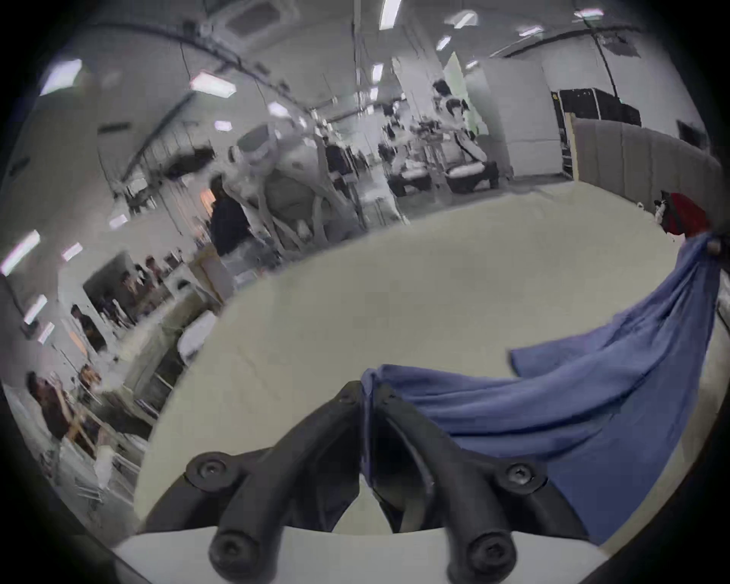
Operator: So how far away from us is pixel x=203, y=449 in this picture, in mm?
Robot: 315 millimeters.
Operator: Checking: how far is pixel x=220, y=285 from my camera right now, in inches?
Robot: 81.6 inches.
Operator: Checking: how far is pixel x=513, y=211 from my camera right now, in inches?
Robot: 25.4 inches.
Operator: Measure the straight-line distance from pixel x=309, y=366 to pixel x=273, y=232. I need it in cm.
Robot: 88.4 centimeters.
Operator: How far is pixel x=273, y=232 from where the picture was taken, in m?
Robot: 1.073 meters.
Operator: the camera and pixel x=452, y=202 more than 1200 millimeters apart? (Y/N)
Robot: Y.
